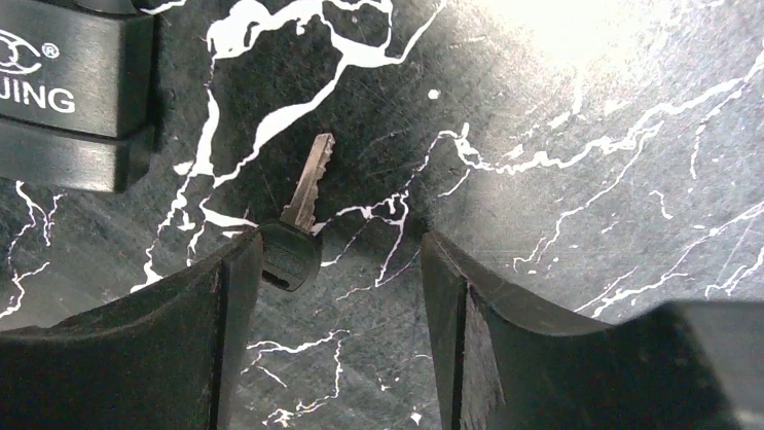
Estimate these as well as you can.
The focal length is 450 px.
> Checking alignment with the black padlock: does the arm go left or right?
left
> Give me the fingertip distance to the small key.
0.017m
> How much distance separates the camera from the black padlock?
0.102m
